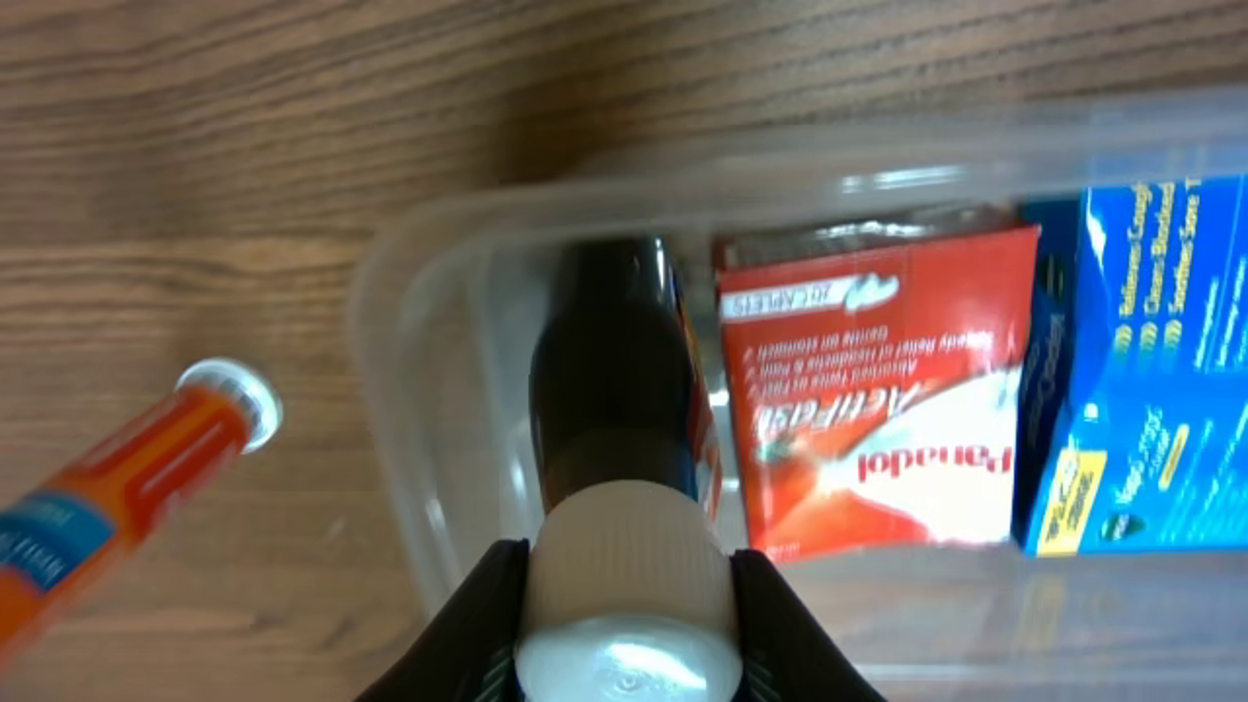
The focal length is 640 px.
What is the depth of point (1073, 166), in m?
0.157
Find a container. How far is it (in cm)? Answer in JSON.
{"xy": [960, 624], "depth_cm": 23.2}
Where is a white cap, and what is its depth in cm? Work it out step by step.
Location: (630, 603)
Edges: (527, 591), (732, 591)
Span in pixels = 732 - 527 = 205 px
Actual span ~ 2.5 cm
Depth = focal length * actual span / span in pixels = 640 * 2.5 / 205 = 7.8 cm
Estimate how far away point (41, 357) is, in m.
0.216
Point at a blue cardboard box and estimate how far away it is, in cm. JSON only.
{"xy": [1133, 420], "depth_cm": 14.9}
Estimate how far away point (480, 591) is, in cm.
7.6
